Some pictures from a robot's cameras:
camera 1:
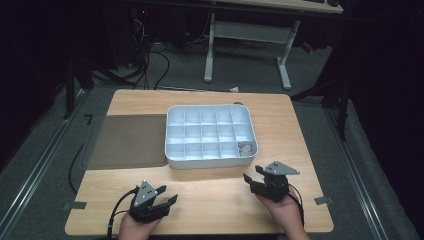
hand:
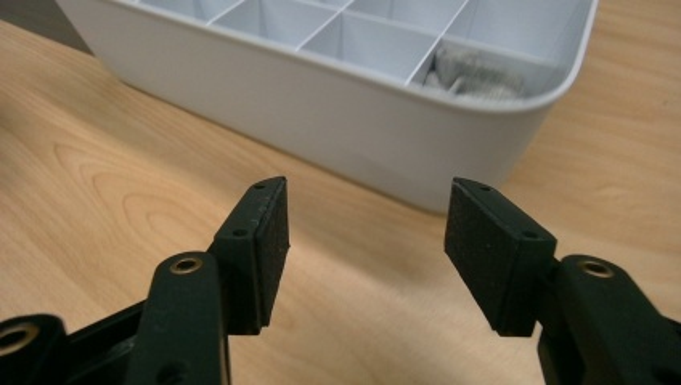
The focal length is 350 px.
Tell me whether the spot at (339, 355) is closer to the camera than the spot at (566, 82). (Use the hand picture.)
no
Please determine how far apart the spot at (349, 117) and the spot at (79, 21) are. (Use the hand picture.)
198 millimetres
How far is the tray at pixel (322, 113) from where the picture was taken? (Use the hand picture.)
161 millimetres
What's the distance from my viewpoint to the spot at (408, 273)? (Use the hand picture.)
167 millimetres
